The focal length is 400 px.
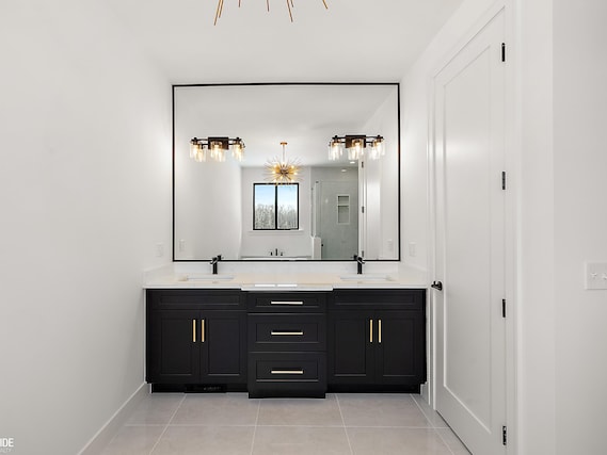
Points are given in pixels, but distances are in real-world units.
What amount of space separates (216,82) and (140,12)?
3.74 feet

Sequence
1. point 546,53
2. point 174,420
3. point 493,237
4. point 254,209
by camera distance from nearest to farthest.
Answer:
point 546,53, point 493,237, point 174,420, point 254,209

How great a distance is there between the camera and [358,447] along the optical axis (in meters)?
2.35

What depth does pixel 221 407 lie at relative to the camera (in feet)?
9.32

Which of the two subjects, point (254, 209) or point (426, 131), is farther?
point (254, 209)

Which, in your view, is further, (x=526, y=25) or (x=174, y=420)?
(x=174, y=420)

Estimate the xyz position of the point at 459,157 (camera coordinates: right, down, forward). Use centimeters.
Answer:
(95, -43, 246)

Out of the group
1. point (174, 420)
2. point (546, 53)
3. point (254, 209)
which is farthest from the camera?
point (254, 209)

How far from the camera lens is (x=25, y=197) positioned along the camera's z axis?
5.20 ft

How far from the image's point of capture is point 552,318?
162 centimetres

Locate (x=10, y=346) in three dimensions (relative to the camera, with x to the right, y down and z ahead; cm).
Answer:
(-113, 46, 150)

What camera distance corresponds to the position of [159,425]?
2.56 meters

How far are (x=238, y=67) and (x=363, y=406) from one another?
110 inches

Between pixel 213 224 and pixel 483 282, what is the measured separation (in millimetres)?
2327

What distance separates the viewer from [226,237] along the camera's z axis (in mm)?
3601

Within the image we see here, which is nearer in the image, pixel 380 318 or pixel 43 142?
pixel 43 142

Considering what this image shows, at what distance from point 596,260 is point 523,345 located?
474 mm

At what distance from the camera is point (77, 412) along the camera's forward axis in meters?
1.98

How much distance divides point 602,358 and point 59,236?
7.76 feet

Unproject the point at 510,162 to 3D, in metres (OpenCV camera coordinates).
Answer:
(0.97, -0.31, 1.90)

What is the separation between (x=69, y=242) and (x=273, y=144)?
210cm

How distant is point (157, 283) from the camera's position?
118 inches

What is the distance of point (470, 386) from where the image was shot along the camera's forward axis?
91.1 inches
